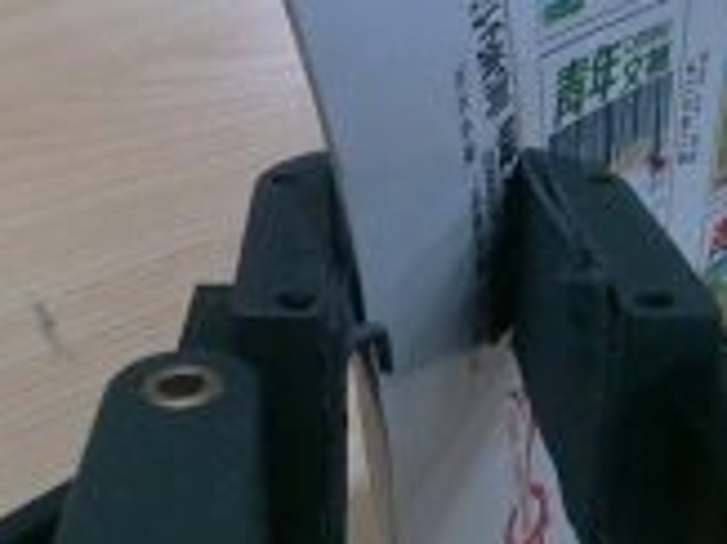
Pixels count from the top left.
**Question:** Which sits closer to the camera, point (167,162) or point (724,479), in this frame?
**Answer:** It's point (724,479).

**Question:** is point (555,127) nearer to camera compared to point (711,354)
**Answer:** no

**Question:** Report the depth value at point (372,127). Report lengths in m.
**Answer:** 0.081 m, roughly.

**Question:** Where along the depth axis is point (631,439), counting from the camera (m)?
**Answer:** Around 0.079 m.

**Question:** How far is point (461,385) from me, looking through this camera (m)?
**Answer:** 0.100 m or so.

